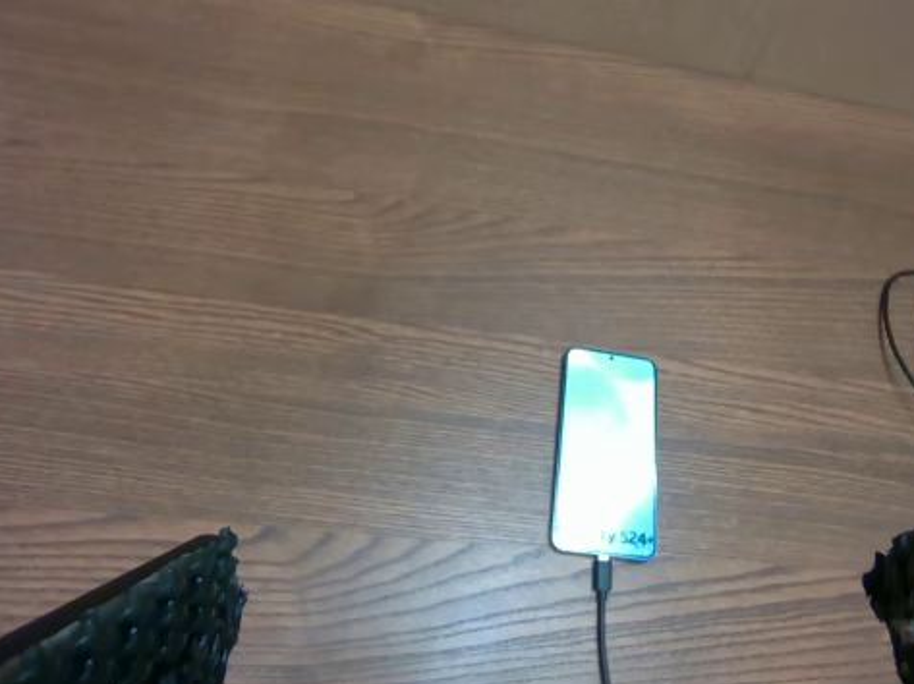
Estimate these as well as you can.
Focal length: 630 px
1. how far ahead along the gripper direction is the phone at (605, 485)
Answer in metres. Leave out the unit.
0.297
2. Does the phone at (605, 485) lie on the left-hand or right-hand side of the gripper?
right
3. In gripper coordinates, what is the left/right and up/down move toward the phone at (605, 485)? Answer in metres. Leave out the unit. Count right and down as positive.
[0.047, 0.219]
